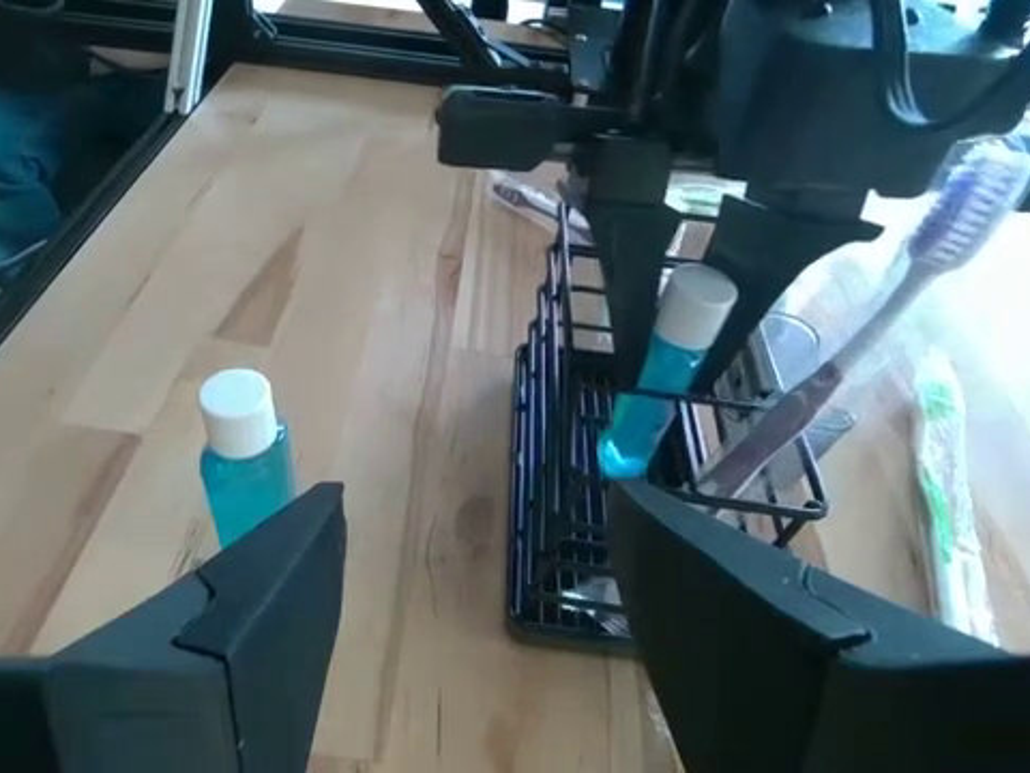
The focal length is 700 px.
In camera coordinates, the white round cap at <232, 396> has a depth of 0.218 m.
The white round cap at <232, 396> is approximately 0.022 m in width.
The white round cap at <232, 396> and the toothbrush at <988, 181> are 0.211 m apart.
